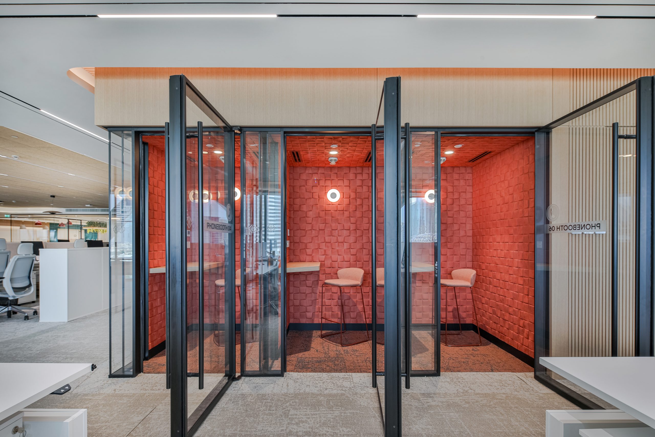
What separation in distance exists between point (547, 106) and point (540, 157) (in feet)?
1.82

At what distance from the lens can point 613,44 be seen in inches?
106

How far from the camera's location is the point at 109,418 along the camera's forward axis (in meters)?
2.61

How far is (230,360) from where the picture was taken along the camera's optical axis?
3260 millimetres

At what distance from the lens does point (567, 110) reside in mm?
3350

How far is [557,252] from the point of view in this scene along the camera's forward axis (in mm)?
3141

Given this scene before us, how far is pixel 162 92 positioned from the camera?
343 cm

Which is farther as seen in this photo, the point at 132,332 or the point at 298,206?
the point at 298,206

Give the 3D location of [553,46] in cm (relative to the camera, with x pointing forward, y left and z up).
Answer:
(272, -194, 148)

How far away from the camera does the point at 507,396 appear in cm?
295

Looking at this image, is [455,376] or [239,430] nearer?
[239,430]

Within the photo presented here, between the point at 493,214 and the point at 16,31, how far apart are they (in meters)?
5.56

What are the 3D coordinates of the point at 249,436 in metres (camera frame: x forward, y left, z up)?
(2.37, 0.59, -1.64)

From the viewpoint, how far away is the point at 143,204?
11.7 feet

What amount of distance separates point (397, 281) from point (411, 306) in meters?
1.25

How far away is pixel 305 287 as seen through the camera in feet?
17.4

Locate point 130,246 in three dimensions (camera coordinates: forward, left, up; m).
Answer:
(3.51, 2.18, -0.31)

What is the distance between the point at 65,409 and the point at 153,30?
2650mm

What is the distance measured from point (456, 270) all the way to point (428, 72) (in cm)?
292

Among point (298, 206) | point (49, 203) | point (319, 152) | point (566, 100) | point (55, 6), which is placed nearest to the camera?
point (55, 6)

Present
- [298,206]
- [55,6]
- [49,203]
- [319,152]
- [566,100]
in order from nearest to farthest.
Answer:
[55,6], [566,100], [319,152], [298,206], [49,203]

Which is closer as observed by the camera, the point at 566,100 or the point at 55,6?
the point at 55,6

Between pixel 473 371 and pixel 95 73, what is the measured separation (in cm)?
528
